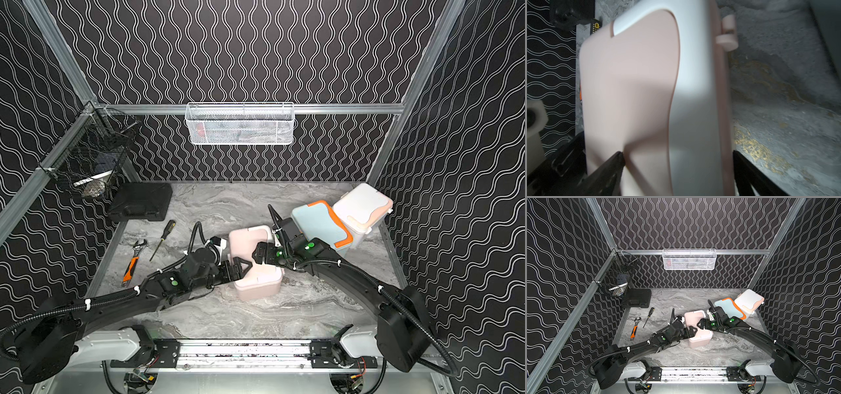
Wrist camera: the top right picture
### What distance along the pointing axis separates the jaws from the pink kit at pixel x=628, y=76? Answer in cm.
1.6 centimetres.

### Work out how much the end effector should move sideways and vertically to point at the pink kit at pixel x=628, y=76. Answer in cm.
It needs 3.8 centimetres left and 6.3 centimetres up.

